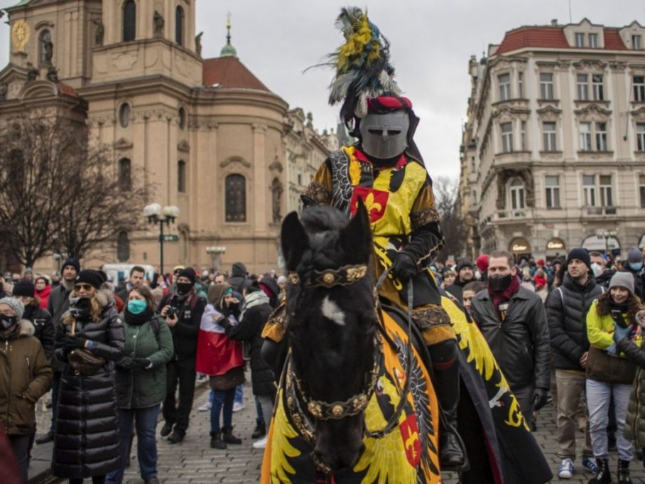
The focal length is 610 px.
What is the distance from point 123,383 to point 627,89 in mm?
44041

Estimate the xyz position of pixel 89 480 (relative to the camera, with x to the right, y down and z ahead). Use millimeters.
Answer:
(-2826, 2899, 7444)

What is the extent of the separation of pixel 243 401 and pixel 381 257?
31.4ft

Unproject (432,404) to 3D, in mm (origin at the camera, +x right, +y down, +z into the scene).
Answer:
(649, 951, 3591)

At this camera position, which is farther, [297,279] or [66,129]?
[66,129]

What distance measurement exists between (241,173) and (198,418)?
43.0m

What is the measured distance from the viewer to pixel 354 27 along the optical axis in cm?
425

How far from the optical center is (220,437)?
29.7 ft

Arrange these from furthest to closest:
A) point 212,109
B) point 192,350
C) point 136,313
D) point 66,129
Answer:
1. point 212,109
2. point 66,129
3. point 192,350
4. point 136,313

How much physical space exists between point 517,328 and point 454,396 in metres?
3.04

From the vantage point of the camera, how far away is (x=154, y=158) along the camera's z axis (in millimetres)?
46608

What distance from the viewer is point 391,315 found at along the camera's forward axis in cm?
366

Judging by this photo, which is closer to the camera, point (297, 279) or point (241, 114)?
point (297, 279)

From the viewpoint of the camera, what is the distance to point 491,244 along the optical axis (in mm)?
48079

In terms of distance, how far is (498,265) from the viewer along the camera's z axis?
22.4 ft

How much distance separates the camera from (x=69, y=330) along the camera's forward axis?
626 cm

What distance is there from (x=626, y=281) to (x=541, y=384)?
151 centimetres

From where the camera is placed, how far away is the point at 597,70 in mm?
42215

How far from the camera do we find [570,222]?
134 ft

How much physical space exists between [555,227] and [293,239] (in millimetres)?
41107

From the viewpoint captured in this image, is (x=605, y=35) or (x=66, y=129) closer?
(x=66, y=129)

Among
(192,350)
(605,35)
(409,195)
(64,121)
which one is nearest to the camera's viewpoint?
(409,195)

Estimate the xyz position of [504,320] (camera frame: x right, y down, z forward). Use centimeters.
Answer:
(201, 86, 674)
